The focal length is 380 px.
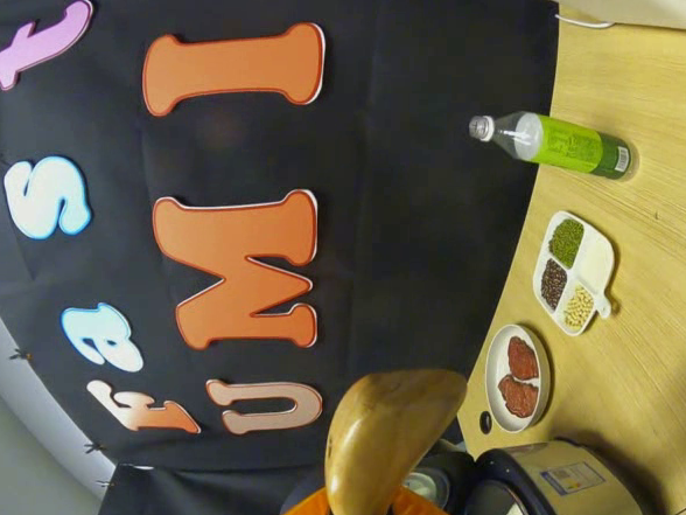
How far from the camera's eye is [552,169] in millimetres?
537

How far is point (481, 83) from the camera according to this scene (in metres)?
0.52

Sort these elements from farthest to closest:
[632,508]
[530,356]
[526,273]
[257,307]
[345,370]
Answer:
[345,370] → [257,307] → [526,273] → [530,356] → [632,508]

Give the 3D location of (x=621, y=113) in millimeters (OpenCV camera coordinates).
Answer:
(341, -227, 342)

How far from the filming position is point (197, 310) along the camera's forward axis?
29.15 inches

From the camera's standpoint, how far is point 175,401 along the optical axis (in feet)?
2.86

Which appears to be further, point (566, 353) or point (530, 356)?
point (530, 356)

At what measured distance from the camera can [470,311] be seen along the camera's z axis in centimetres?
75.7

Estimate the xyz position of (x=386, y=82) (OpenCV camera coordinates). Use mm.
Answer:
(65, -318, 531)

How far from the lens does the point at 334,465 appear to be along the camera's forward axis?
8.8 cm

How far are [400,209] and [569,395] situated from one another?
0.45m

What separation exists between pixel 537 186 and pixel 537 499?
0.56m

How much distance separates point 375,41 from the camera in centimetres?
49.3

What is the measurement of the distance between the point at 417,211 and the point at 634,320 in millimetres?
411

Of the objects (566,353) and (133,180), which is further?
(133,180)

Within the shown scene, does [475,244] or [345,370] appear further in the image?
[345,370]

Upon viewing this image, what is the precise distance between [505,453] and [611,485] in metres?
0.13

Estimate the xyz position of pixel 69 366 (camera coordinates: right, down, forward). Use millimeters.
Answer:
(-788, 307, 813)

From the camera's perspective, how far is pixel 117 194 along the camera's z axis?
612mm

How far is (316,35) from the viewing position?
49.1 centimetres

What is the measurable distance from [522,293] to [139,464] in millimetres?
1376

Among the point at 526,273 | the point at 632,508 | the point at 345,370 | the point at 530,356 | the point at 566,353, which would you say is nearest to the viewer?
the point at 632,508

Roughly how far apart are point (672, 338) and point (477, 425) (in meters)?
0.62
